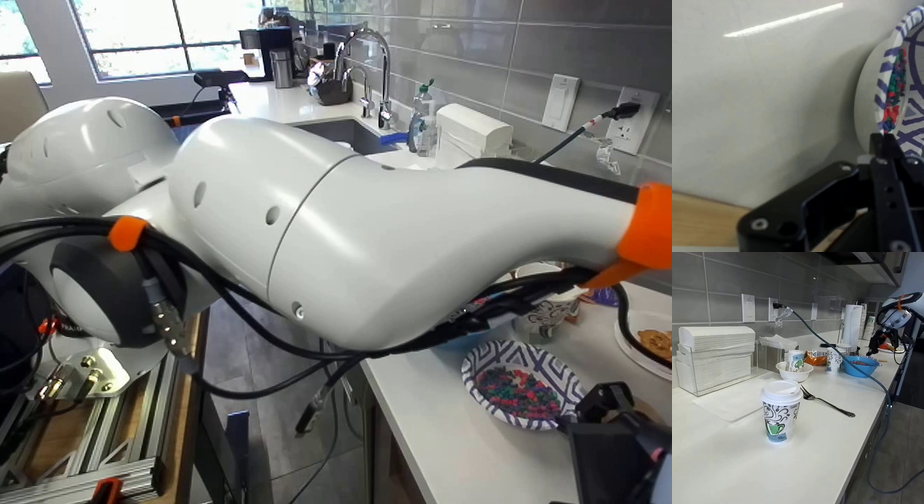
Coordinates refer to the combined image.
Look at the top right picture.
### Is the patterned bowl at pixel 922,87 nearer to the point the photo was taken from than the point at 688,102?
no

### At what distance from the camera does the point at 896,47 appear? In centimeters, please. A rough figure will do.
16 centimeters

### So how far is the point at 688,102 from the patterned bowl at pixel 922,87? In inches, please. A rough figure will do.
9 inches

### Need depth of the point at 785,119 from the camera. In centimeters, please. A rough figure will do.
17 centimeters

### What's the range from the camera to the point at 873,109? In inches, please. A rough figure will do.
7 inches

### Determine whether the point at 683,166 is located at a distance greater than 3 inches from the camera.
yes

